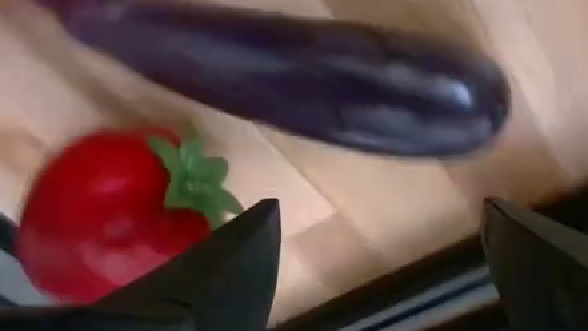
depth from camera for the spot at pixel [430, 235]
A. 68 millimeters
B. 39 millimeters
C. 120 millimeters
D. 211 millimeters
D. 211 millimeters
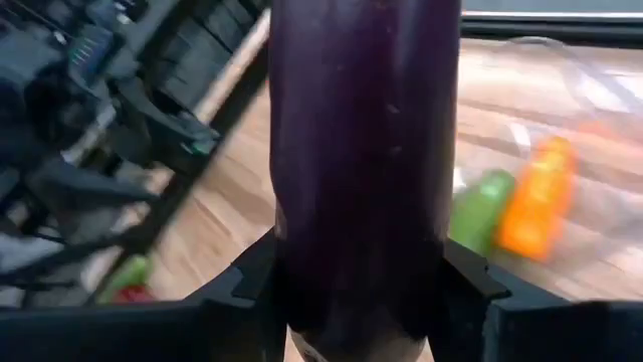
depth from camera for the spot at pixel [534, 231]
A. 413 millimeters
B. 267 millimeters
B. 267 millimeters
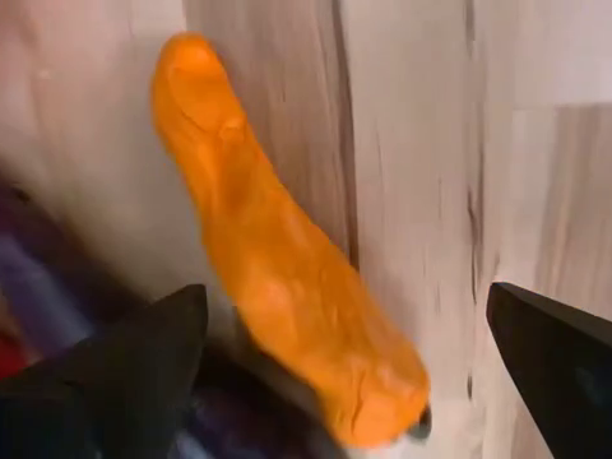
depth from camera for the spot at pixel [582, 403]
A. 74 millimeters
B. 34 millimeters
A. 74 millimeters
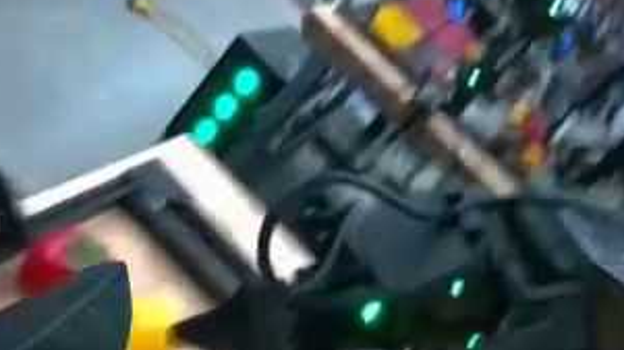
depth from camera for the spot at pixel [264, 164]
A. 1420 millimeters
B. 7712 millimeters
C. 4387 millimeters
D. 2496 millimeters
D. 2496 millimeters
